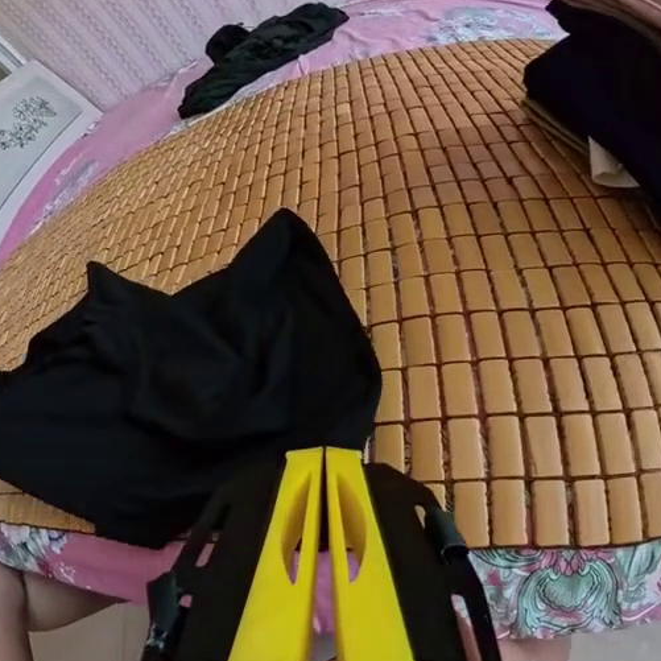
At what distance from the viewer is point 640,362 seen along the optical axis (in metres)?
0.18

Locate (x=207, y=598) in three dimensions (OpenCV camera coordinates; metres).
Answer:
(-0.024, 0.050, 0.056)

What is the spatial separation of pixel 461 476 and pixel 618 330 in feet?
0.46

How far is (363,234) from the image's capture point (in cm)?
30.9

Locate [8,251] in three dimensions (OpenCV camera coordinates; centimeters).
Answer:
(-94.1, -32.0, 88.1)

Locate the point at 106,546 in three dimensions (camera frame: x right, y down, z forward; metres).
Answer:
(-0.186, 0.163, 0.229)

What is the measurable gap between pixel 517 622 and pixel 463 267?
0.23m

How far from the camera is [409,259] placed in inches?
10.76

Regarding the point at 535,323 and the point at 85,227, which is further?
the point at 85,227

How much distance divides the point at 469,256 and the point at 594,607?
236 millimetres

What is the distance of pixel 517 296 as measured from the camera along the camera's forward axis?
0.754ft

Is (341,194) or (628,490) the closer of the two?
(628,490)

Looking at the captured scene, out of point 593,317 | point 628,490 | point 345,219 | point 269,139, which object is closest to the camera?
point 628,490

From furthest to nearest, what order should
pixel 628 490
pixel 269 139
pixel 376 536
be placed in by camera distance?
pixel 269 139, pixel 628 490, pixel 376 536

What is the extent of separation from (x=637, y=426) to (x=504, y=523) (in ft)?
0.32

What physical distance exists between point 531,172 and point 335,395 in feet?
0.86

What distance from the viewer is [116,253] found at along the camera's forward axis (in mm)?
476

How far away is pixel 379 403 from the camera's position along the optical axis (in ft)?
0.71

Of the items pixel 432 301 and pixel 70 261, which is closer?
pixel 432 301

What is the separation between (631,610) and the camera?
12.3 centimetres

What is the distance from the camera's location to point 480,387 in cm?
20.3

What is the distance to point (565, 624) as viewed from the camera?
0.14 meters

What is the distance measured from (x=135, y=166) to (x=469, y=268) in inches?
27.87
